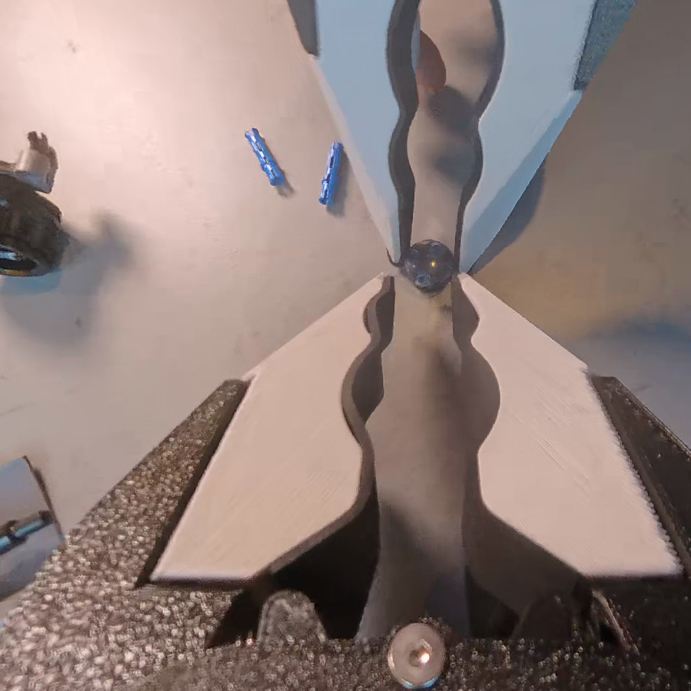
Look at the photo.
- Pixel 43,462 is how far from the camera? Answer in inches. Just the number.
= 6.8
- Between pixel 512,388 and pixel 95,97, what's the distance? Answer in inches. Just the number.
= 7.8
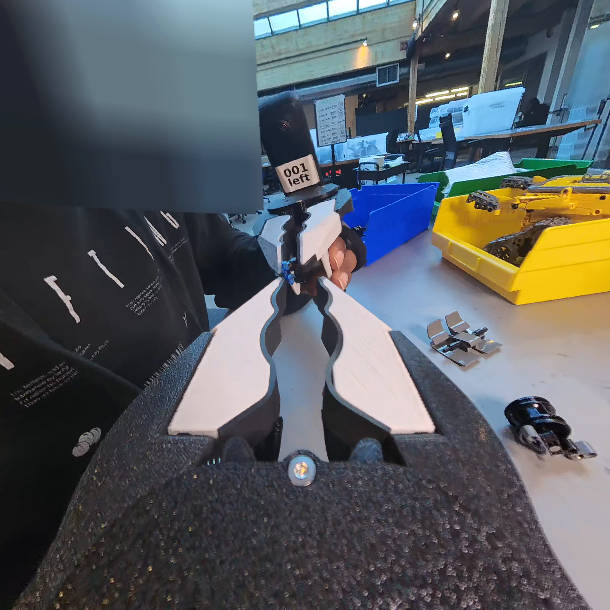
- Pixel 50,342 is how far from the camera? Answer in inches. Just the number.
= 6.1
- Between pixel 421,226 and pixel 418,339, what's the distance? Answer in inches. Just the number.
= 15.7
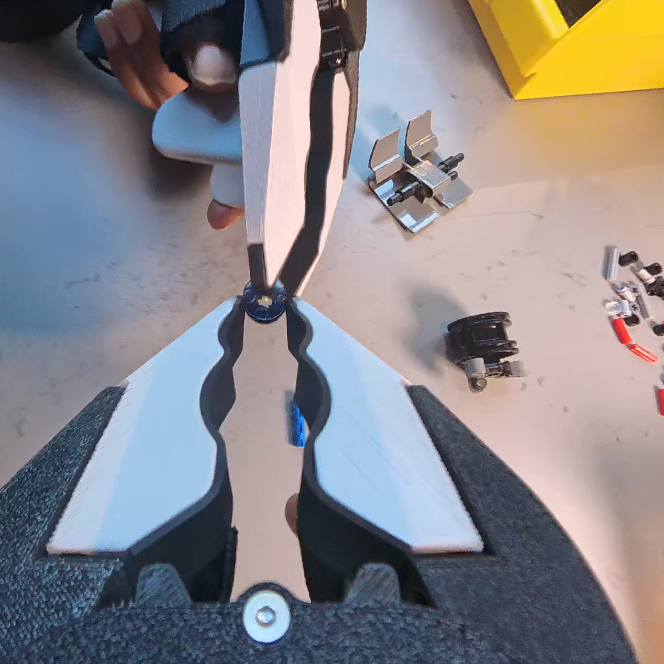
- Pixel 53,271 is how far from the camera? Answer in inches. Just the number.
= 7.2
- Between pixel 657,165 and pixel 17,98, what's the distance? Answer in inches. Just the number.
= 16.6
